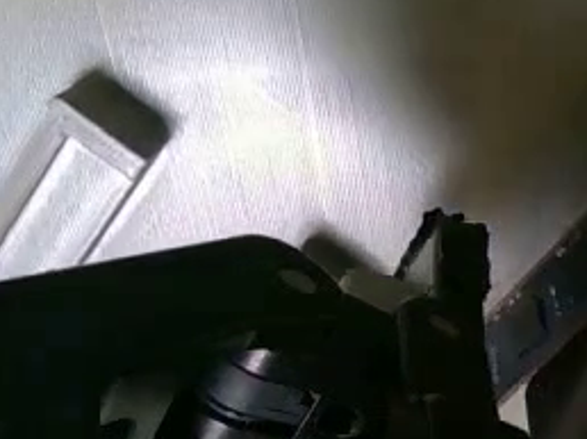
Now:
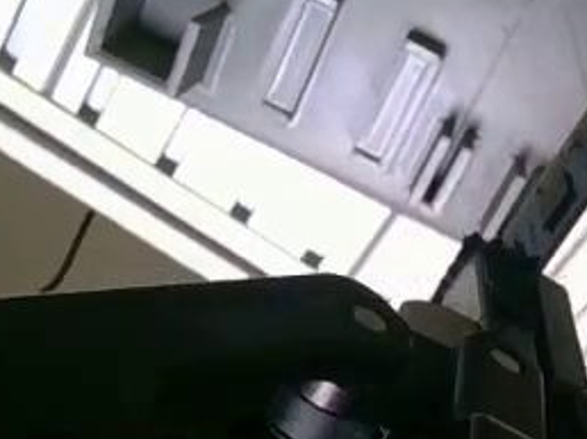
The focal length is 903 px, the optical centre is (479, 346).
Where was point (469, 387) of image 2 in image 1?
on the gripper
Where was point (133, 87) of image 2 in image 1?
out of view
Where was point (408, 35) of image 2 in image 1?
hidden
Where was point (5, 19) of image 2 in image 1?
out of view
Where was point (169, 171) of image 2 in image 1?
out of view
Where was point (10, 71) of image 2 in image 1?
out of view
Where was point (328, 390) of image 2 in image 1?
moved
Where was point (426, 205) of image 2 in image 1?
out of view
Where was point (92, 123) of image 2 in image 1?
out of view
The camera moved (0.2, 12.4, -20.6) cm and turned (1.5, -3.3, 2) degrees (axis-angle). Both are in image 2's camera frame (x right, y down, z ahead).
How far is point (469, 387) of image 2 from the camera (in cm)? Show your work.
Match in image 1: it moves with the camera, so can't triangulate
Depth by eye ≈ 10.7 cm
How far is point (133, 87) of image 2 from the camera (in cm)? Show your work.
Match in image 1: out of view, so can't triangulate
Depth by eye ≈ 39.9 cm
